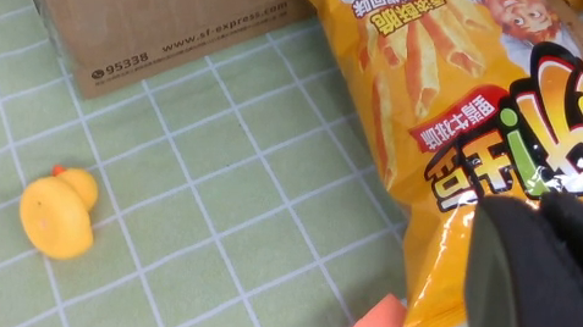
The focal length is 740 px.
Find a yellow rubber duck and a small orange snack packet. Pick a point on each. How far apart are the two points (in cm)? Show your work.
Yellow rubber duck: pixel (58, 201), depth ≈ 42.1 cm
Small orange snack packet: pixel (478, 98), depth ≈ 39.0 cm
Offset in the image plane ≈ 23.7 cm
Depth offset = 42.1 - 39.0 = 3.1 cm
Total distance = √(offset in the image plane² + depth offset²) = √(23.7² + 3.1²) = 23.9 cm
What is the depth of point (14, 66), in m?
0.539
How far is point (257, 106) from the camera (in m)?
0.501
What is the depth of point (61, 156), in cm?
48.6
